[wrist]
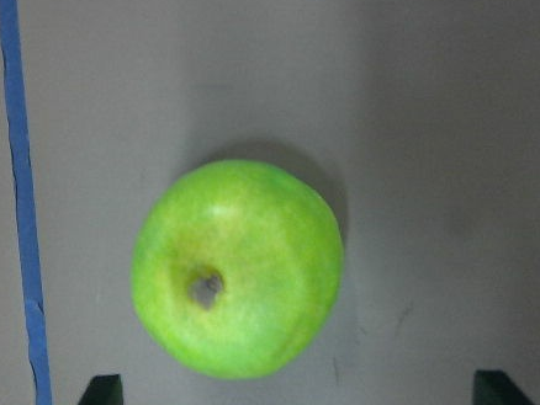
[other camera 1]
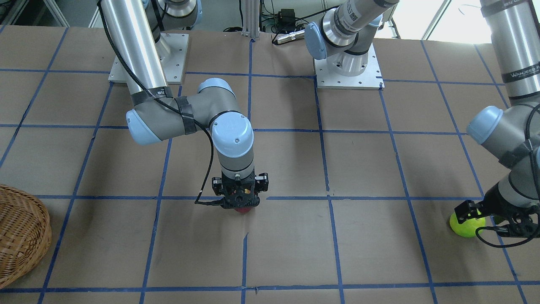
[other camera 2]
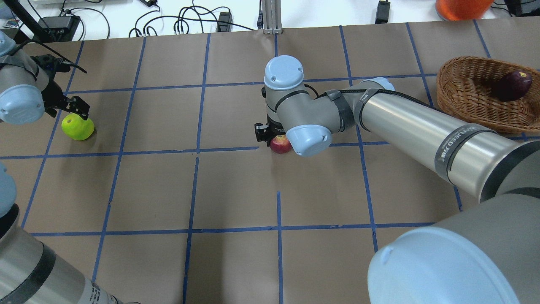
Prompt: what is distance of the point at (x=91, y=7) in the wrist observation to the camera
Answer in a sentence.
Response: The point at (x=91, y=7) in the wrist observation is at a depth of 9.7in.

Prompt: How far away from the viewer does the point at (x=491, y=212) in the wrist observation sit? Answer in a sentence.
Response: The point at (x=491, y=212) in the wrist observation lies at roughly 9.3in from the camera.

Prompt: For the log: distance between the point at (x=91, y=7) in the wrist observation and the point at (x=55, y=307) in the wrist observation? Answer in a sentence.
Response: The distance separating the point at (x=91, y=7) in the wrist observation and the point at (x=55, y=307) in the wrist observation is roughly 5.4in.

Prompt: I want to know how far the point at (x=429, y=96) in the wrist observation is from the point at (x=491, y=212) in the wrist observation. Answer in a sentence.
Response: The distance separating the point at (x=429, y=96) in the wrist observation and the point at (x=491, y=212) in the wrist observation is roughly 2.1in.

